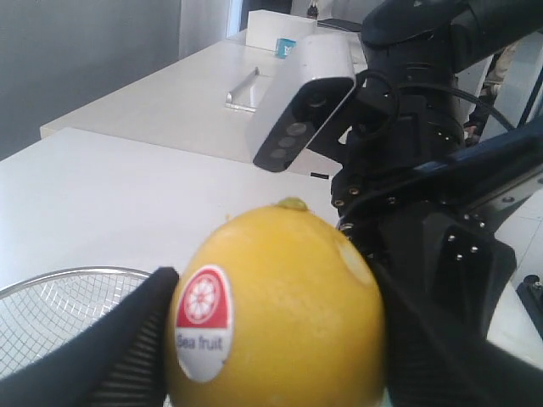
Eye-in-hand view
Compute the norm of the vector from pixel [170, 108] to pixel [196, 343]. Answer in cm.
101.6
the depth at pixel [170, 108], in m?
1.047
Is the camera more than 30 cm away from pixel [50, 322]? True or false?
True
